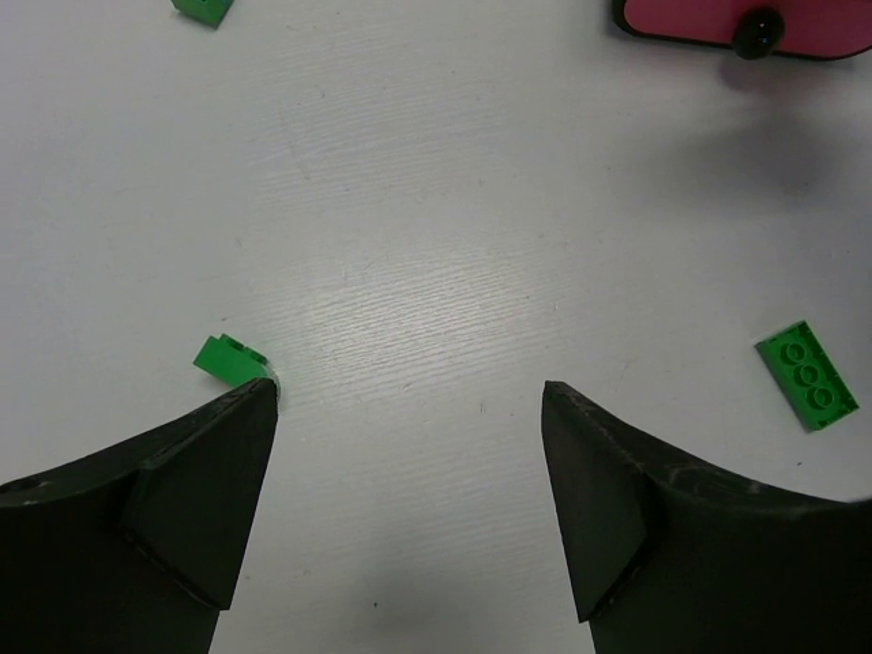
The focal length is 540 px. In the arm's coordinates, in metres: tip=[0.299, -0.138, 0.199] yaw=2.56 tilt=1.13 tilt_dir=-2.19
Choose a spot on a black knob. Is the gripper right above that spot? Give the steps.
Black knob: pixel (758, 33)
Spot straight below the gripper: (396, 431)
Gap right in the image ~ 0.234 m
Gap up in the image ~ 0.257 m
Image right, in the arm's axes = (cos(yaw), sin(yaw)) = (cos(2.56), sin(2.56)) = (-0.836, 0.549)
Image up, in the arm's axes = (-sin(yaw), cos(yaw)) = (-0.549, -0.836)
Move = gap right * image right + gap up * image up = 0.234 * (-0.836, 0.549) + 0.257 * (-0.549, -0.836) = (-0.337, -0.086) m
Goal = tip + move = (0.299, -0.138) + (-0.337, -0.086) = (-0.038, -0.224) m
Distance to move = sqrt((-0.337)**2 + (-0.086)**2) = 0.348 m
Lined up (within 0.02 m)? 0.348 >= 0.02, so no
